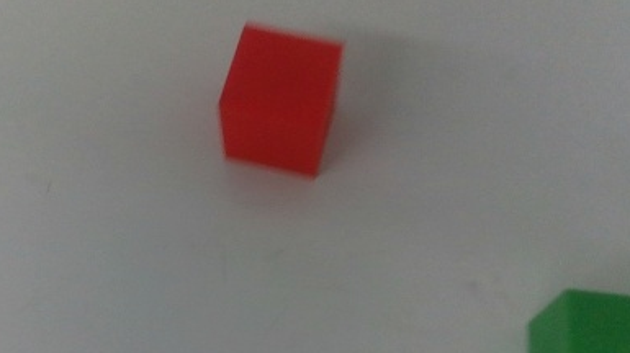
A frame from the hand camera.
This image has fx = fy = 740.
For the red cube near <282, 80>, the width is 5.1 cm.
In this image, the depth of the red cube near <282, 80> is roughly 34.8 cm.
